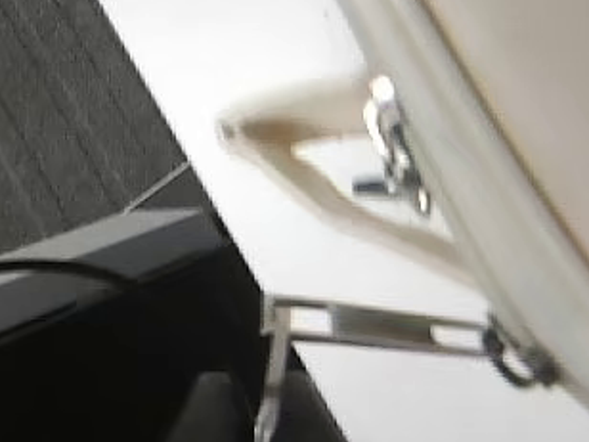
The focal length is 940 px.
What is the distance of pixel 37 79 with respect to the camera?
1.375 metres

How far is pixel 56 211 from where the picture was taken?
135.2cm

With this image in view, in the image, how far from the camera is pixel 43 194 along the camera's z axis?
4.469 feet

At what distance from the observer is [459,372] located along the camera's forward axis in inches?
9.67

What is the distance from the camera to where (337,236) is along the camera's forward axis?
0.857 ft

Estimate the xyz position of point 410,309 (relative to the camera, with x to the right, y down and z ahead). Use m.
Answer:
(0.031, 0.024, 0.251)

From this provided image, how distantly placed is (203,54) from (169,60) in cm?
1.2

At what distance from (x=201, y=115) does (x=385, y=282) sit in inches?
2.97

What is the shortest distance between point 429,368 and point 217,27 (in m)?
0.117

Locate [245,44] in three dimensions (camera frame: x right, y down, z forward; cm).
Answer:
(-1.4, -5.1, 27.6)

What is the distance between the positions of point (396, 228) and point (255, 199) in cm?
4.7

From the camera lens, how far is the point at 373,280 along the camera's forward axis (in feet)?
0.839

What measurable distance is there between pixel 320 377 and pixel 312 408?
156 mm

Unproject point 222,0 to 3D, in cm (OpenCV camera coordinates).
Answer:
(-2.1, -6.5, 28.0)

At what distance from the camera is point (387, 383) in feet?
0.829

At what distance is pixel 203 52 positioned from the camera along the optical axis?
11.06 inches

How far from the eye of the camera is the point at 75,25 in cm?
135.4
